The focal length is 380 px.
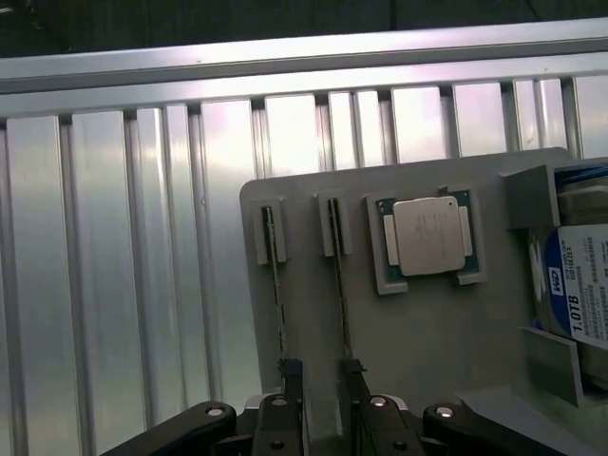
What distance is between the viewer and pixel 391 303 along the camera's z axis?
22.2 centimetres

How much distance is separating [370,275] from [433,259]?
0.04 meters

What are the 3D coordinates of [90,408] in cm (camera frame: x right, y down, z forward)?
(-12.9, 10.7, 22.4)

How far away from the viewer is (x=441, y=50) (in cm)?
23.9

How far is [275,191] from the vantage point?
0.739 feet

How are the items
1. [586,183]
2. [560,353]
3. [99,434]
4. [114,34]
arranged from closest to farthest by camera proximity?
[586,183] < [560,353] < [99,434] < [114,34]

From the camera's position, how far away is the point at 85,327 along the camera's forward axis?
22.5 centimetres

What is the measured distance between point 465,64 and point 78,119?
0.810 feet

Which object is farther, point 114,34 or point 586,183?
point 114,34

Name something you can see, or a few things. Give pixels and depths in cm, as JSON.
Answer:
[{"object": "grey holder plate", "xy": [427, 351], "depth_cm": 22.2}, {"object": "ribbed metal table", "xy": [123, 247], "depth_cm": 22.8}]

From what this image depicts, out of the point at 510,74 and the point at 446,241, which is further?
the point at 510,74

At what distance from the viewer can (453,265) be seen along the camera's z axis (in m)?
0.21

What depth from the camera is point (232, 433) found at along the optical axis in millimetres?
97

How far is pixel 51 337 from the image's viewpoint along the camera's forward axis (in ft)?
0.73

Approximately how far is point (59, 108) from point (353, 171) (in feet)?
0.61

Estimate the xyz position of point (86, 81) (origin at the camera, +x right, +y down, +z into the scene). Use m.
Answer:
(-0.135, -0.095, 0.232)

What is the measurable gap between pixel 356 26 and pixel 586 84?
995 millimetres

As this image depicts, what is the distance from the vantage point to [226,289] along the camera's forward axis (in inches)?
8.92
